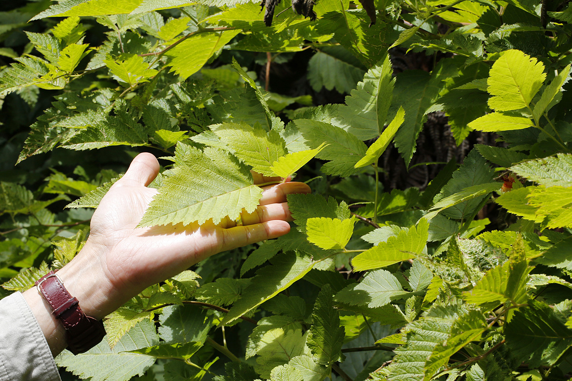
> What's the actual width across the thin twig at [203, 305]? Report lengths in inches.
0.1 inches
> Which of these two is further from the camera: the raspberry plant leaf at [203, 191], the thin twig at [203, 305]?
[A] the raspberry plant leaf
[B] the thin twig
B
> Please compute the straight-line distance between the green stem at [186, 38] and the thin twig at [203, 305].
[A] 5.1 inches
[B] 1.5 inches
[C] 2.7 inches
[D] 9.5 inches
D
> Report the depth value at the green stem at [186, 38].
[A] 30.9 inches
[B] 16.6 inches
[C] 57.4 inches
B
